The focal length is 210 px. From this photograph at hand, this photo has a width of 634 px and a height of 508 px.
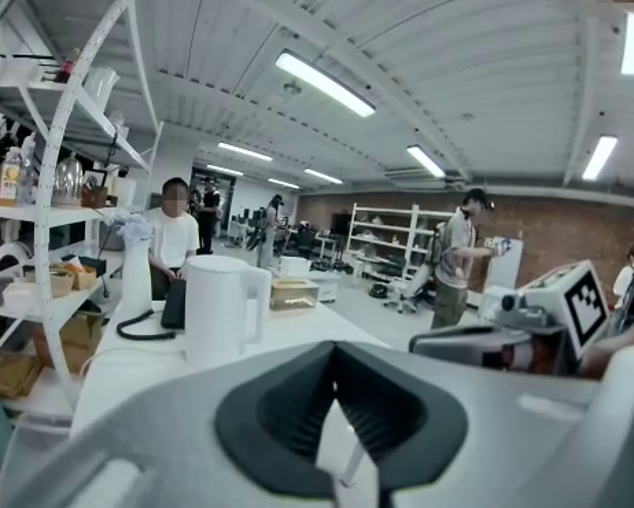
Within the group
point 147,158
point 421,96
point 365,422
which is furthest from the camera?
point 147,158

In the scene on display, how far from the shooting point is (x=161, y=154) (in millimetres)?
4202

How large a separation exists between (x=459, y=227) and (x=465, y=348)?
1.663 meters

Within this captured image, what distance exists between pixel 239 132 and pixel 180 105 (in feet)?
4.533

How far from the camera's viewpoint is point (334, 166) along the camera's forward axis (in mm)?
5089

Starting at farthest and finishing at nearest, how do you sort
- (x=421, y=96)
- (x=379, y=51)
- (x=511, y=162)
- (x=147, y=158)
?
1. (x=147, y=158)
2. (x=511, y=162)
3. (x=421, y=96)
4. (x=379, y=51)

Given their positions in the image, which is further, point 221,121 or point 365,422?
point 221,121

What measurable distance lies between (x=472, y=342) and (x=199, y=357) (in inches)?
19.77

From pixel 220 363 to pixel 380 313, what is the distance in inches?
116.75

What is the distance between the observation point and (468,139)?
246.1 centimetres

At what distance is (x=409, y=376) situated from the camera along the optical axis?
0.213 feet

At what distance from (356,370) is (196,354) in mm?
469

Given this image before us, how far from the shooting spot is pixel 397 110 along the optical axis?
205.8 cm

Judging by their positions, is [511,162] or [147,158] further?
[147,158]

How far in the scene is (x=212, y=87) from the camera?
2.335 m

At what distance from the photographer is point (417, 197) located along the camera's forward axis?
4.447 meters

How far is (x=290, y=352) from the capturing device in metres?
0.092

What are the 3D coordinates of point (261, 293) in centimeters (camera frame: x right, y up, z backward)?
(-11.7, -8.3, -43.0)

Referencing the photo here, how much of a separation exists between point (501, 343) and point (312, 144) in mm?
4710

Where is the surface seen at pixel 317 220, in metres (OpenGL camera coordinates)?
(0.018, 0.911, -5.528)

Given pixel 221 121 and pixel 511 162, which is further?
pixel 221 121

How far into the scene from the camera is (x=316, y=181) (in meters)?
5.372

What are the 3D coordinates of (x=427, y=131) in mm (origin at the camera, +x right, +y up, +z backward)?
(1504, 1667, -2325)
